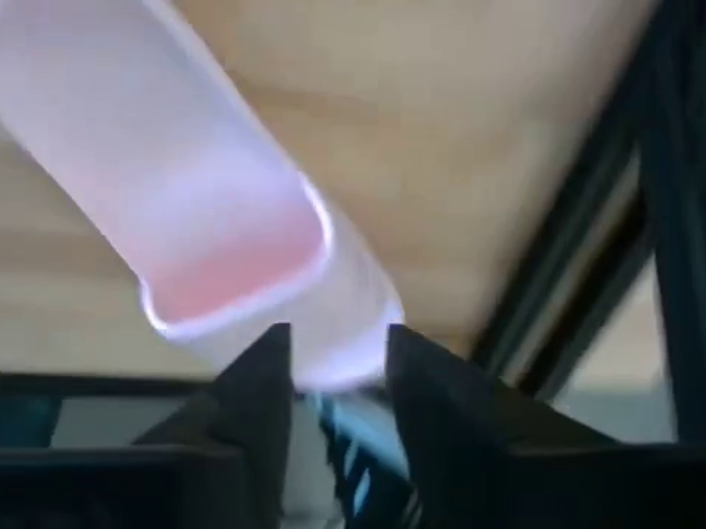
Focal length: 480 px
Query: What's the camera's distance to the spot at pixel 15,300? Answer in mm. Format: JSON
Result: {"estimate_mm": 231}
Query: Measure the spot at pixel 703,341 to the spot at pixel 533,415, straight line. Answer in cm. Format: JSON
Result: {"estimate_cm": 17.4}
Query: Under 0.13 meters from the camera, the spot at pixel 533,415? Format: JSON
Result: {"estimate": true}
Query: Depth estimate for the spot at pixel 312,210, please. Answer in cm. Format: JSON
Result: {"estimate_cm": 21.7}
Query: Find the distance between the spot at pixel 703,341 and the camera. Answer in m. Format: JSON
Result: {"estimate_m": 0.201}
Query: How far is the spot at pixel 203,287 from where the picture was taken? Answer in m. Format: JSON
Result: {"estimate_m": 0.226}
